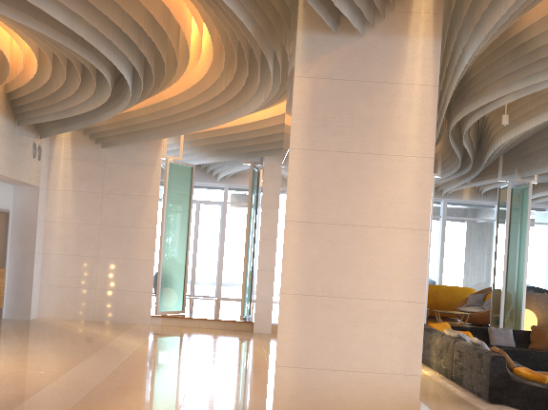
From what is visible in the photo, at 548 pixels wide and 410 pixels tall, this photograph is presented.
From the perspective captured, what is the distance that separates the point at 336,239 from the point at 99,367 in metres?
4.67

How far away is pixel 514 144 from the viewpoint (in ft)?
48.3

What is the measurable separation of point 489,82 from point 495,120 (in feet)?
11.0

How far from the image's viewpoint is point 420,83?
7375 millimetres

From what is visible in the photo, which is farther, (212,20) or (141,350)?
(141,350)

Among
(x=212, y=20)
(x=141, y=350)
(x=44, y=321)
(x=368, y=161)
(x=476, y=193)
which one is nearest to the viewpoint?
(x=368, y=161)

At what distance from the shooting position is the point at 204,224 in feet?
80.3

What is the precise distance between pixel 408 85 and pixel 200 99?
5761 mm

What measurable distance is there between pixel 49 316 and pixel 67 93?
6.19 m

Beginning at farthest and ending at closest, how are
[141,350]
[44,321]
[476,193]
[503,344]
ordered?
[476,193], [44,321], [503,344], [141,350]

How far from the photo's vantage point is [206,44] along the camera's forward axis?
37.3 ft

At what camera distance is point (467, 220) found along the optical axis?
2477cm

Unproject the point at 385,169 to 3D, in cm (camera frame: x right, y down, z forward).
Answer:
(96, -30, 732)

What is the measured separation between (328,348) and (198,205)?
17497 millimetres

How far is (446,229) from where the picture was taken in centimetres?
2474

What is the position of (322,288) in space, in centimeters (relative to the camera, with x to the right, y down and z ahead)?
(42, 72, 724)

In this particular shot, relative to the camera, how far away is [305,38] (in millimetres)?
7356

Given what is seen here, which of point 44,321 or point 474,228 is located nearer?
point 44,321

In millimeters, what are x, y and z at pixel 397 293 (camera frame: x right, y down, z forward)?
(1060, 761, 7263)

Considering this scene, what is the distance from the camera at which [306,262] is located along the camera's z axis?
7.25 meters

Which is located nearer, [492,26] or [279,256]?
[492,26]

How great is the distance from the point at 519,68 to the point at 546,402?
3.63 metres

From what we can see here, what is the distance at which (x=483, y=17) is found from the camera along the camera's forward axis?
724 centimetres
